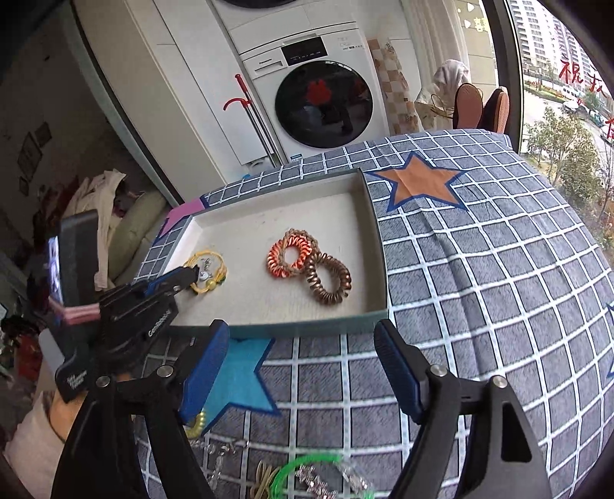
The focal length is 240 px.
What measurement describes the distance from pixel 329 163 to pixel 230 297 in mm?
287

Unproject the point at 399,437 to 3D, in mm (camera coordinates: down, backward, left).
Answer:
(126, -124, -71)

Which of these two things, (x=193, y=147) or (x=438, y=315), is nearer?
(x=438, y=315)

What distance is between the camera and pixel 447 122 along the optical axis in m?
0.65

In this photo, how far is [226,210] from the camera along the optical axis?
0.36 metres

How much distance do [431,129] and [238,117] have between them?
94.5cm

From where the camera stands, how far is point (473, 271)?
0.587 feet

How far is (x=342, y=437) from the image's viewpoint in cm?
13.9

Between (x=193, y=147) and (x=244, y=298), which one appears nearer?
(x=244, y=298)

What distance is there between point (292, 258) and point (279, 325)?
100mm

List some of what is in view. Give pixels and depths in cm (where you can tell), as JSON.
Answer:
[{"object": "green ring", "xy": [307, 461]}, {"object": "brown coil ring", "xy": [324, 298]}, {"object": "tray", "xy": [378, 246], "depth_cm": 21.1}, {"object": "checked bench", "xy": [499, 288], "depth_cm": 15.9}, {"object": "orange coil ring", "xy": [274, 265]}, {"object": "braided band", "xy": [297, 234]}]

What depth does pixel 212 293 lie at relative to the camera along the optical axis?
279 mm

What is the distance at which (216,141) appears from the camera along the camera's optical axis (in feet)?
3.37

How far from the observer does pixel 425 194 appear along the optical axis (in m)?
0.27

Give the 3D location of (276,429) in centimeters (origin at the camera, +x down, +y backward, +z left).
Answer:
(13.7, -15.7, 1.9)

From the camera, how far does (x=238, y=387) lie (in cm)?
19.2

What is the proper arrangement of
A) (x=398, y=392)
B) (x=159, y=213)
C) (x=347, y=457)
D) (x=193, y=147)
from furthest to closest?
(x=159, y=213)
(x=193, y=147)
(x=347, y=457)
(x=398, y=392)

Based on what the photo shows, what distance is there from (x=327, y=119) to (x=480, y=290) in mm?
1157
